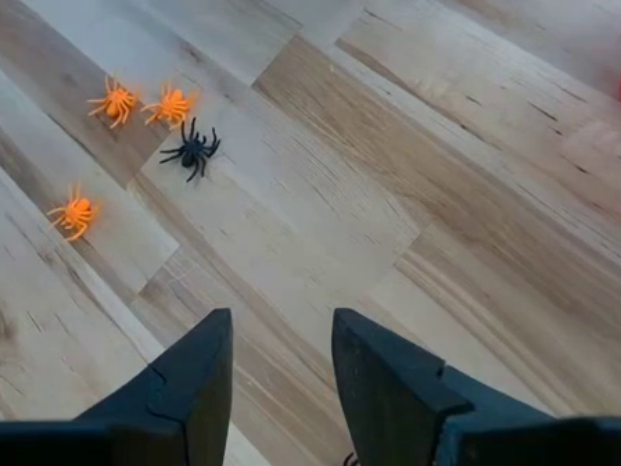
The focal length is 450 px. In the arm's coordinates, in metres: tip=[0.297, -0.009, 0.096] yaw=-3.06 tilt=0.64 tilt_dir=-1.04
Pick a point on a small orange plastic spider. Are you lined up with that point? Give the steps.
Small orange plastic spider: at (78, 212)
Where the gripper would land if lowered vertically: (340, 336)
Gap right in the image ~ -0.146 m
Gap up in the image ~ 0.071 m
Image right, in the arm's axes = (cos(yaw), sin(yaw)) = (cos(-3.06), sin(-3.06)) = (-0.997, -0.082)
Image up, in the arm's axes = (-sin(yaw), cos(yaw)) = (0.082, -0.997)
Move = gap right * image right + gap up * image up = -0.146 * (-0.997, -0.082) + 0.071 * (0.082, -0.997) = (0.151, -0.059) m
Target = tip + move = (0.297, -0.009) + (0.151, -0.059) = (0.448, -0.068) m
Length of the move = sqrt(0.151**2 + (-0.059)**2) = 0.162 m
Lined up (within 0.02 m)? 0.162 >= 0.02, so no
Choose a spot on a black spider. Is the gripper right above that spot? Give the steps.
Black spider: at (196, 151)
Where the gripper would land if lowered vertically: (340, 336)
Gap right in the image ~ -0.073 m
Gap up in the image ~ 0.099 m
Image right, in the arm's axes = (cos(yaw), sin(yaw)) = (cos(-3.06), sin(-3.06)) = (-0.997, -0.082)
Image up, in the arm's axes = (-sin(yaw), cos(yaw)) = (0.082, -0.997)
Move = gap right * image right + gap up * image up = -0.073 * (-0.997, -0.082) + 0.099 * (0.082, -0.997) = (0.081, -0.093) m
Target = tip + move = (0.297, -0.009) + (0.081, -0.093) = (0.378, -0.102) m
Length of the move = sqrt(0.081**2 + (-0.093)**2) = 0.123 m
Lined up (within 0.02 m)? 0.123 >= 0.02, so no
